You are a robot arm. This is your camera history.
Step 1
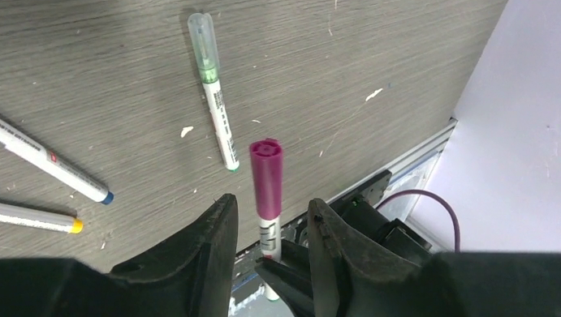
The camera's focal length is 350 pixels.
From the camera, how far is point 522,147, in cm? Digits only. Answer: 59.5
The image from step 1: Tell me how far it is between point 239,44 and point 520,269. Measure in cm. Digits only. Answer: 22.6
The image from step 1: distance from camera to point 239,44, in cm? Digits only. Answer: 23.6
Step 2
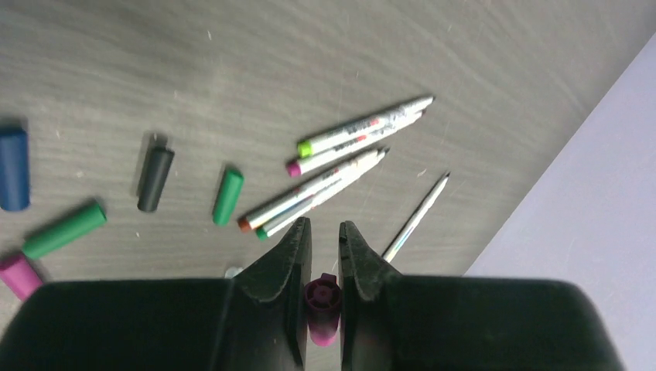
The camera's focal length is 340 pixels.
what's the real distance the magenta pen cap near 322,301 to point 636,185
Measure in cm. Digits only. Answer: 59.4
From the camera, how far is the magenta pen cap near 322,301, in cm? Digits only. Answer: 10.8
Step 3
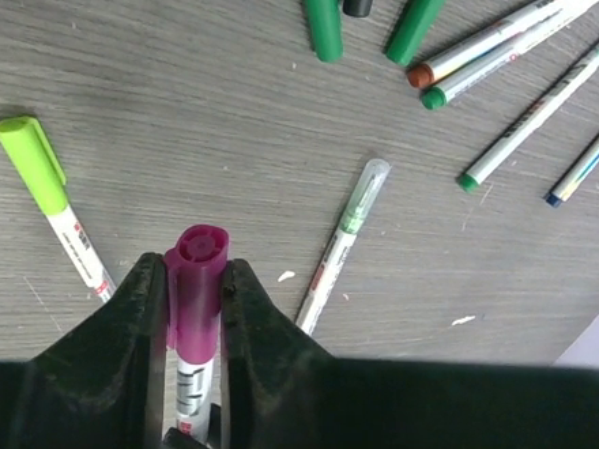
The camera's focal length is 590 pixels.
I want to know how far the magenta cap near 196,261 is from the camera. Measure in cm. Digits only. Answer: 12.7
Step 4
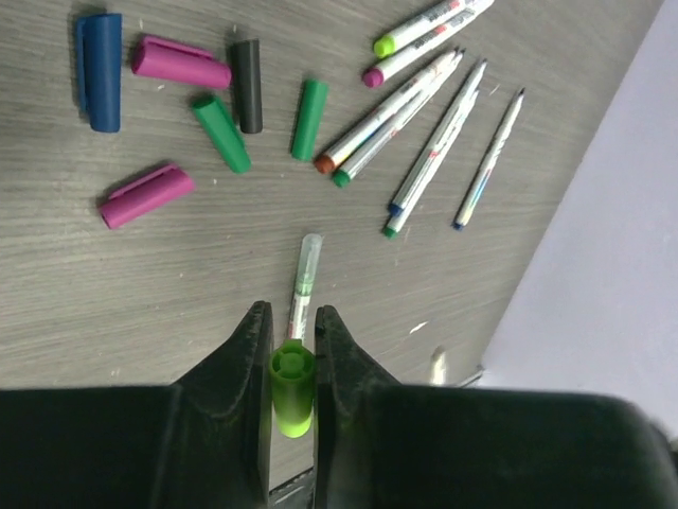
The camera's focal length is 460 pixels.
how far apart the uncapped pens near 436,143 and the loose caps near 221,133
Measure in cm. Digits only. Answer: 19.0
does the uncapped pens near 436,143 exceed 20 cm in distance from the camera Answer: Yes.
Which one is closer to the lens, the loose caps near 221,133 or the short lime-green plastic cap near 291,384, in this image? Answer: short lime-green plastic cap
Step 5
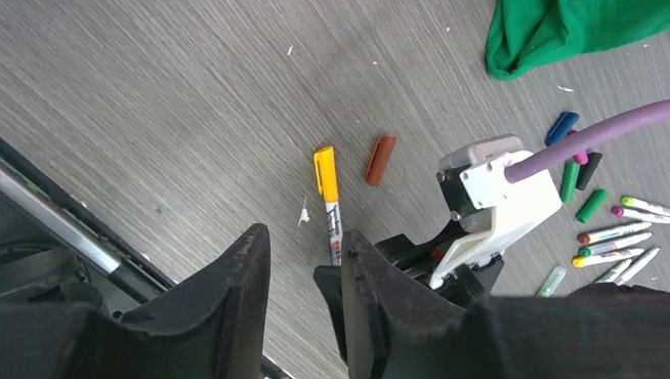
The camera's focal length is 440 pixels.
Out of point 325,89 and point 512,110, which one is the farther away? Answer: point 512,110
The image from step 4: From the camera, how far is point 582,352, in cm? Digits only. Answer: 68.7
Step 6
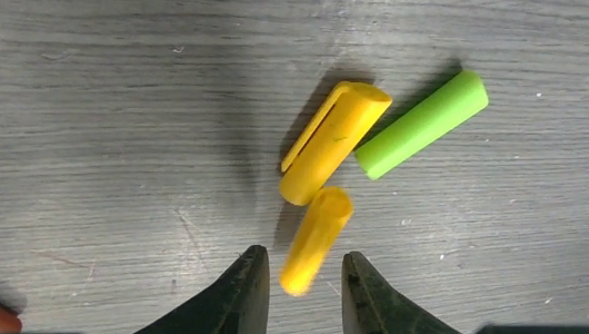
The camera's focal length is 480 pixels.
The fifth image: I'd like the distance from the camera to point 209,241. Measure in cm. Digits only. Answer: 31.0
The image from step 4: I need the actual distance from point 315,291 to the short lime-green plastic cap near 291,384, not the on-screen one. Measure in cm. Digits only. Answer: 21.6
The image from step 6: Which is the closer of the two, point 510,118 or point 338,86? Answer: point 338,86
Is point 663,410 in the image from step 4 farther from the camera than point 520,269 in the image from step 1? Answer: Yes.
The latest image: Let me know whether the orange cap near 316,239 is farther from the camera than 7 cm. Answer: Yes.
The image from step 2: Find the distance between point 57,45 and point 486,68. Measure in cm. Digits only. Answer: 31.9
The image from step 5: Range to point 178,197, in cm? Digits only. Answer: 29.3
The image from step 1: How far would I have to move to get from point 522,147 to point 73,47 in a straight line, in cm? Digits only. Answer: 66.7
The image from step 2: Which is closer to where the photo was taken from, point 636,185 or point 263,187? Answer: point 263,187
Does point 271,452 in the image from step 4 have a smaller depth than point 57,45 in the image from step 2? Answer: No.
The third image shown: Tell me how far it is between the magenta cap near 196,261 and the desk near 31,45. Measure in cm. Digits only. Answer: 10.5
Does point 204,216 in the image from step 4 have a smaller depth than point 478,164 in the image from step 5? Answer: No.
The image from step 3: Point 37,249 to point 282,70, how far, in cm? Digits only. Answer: 12.6
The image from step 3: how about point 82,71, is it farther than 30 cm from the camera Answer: No.
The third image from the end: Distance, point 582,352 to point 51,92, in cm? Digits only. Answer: 72.6
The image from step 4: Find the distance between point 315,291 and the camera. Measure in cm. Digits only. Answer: 33.1
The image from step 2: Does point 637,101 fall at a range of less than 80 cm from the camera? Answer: Yes.
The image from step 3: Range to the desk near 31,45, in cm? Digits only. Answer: 17.7
